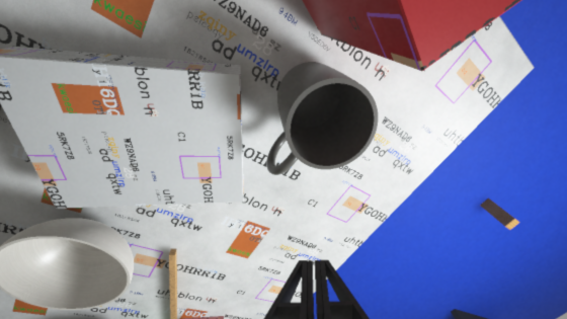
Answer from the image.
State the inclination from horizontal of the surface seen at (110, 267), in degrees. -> 51
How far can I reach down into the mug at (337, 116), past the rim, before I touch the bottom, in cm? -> 9.3
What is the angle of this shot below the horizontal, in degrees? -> 61
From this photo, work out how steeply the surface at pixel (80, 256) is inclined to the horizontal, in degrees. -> 40
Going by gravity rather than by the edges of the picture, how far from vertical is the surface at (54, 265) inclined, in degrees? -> 37
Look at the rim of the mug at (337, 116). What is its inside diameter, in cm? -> 7.7
